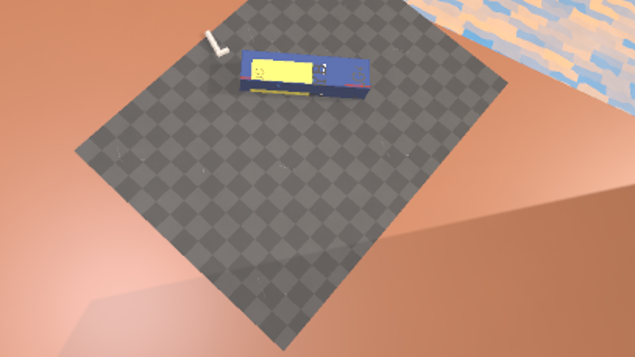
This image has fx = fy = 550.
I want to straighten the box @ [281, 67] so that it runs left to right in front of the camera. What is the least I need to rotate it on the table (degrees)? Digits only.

1

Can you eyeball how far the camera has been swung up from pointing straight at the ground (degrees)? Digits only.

19

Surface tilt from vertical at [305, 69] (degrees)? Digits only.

90

